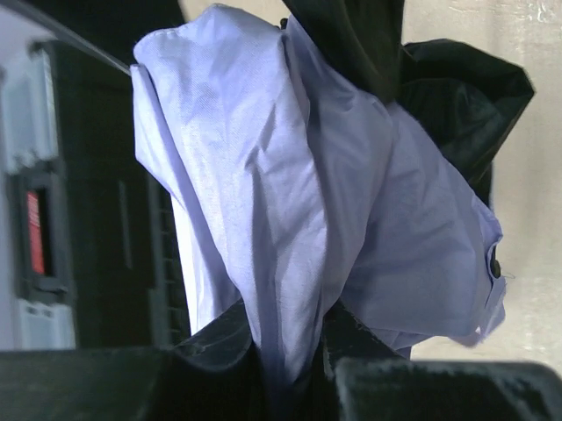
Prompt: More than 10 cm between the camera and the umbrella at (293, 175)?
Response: Nope

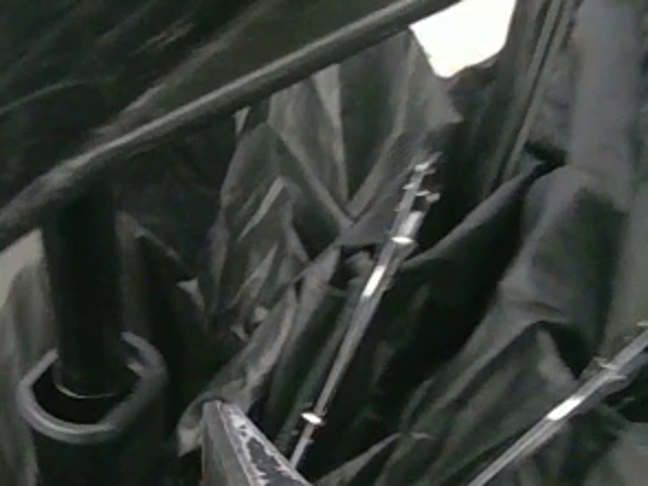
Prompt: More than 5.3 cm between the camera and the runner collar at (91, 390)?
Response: Yep

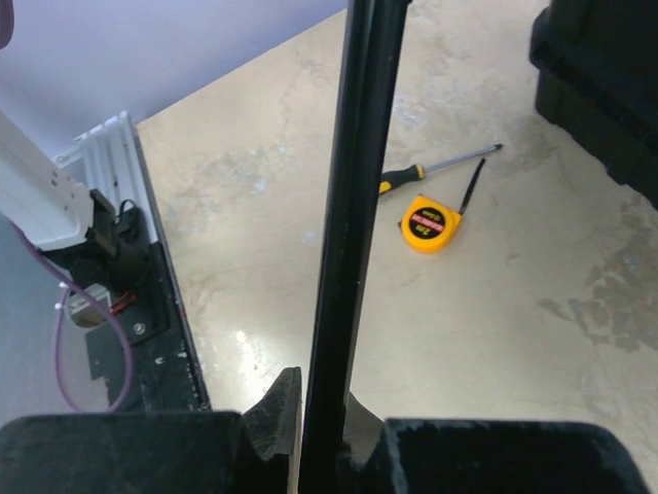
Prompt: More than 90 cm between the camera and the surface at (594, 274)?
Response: Nope

